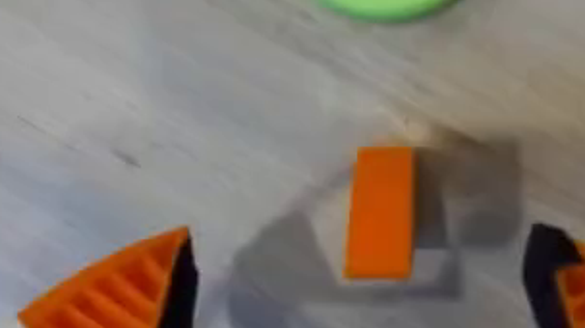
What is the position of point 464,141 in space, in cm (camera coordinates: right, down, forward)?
(7.0, -0.9, 28.4)

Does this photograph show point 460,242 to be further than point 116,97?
No

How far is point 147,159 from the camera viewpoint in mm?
308

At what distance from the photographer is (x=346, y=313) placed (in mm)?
293

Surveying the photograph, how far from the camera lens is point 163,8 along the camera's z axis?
30.7cm

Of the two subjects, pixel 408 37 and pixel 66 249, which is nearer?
pixel 408 37

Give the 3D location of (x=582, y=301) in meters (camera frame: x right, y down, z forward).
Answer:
(0.075, 0.036, 0.175)

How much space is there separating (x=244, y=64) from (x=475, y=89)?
0.10 meters

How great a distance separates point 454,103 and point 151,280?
0.15 metres

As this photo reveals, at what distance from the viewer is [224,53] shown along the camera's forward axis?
30.2 cm

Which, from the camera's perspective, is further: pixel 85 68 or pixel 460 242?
pixel 85 68

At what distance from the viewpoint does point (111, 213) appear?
1.022ft

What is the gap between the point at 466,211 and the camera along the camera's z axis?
0.931ft

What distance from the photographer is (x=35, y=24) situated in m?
0.32

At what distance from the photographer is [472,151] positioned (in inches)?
11.16

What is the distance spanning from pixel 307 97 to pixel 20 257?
0.15m

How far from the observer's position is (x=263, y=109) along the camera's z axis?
29.9cm

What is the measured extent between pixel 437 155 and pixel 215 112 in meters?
0.09

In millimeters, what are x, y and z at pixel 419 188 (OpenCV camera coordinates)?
(53, 10, 287)

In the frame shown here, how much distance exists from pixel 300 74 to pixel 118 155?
8.6 centimetres
